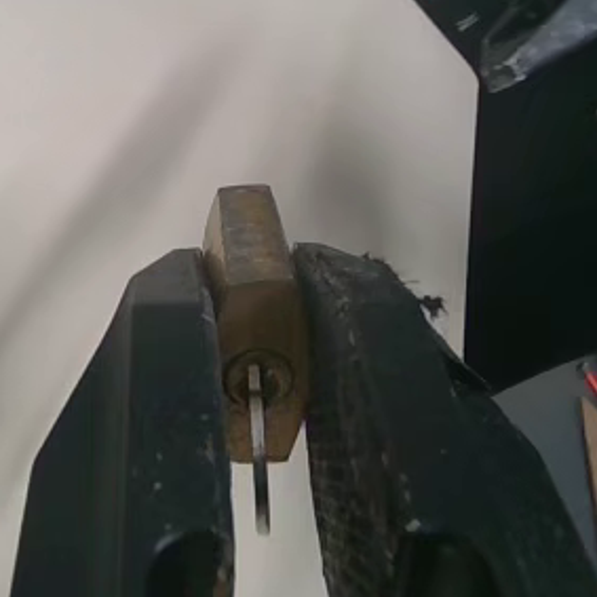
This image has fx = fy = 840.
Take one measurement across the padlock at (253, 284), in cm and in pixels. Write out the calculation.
Real size ≈ 3.4 cm
Edges: (241, 187), (277, 461)
Size in the image = sqrt((277 - 241)^2 + (461 - 187)^2) = 276 px
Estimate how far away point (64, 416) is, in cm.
7.2
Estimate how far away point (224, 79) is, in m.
0.319
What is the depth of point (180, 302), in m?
0.085
